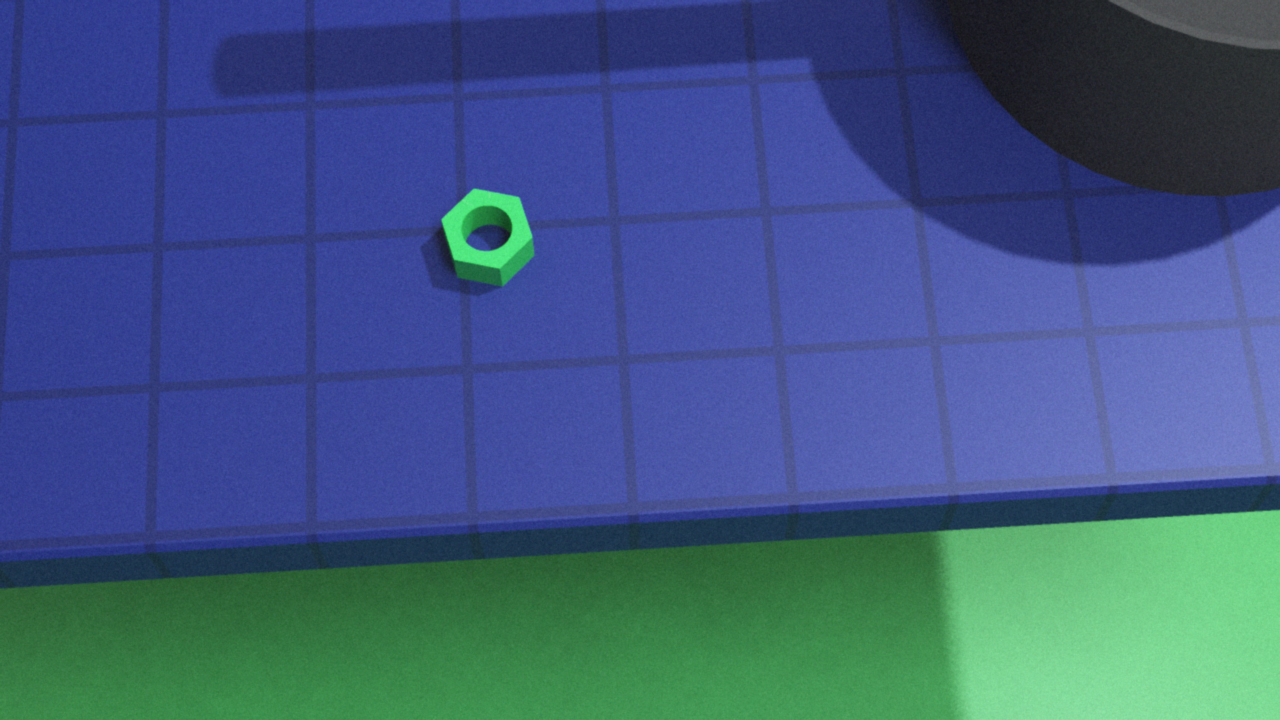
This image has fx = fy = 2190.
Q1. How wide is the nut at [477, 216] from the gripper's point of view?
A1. Around 26 millimetres

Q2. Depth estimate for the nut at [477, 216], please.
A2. Around 702 millimetres

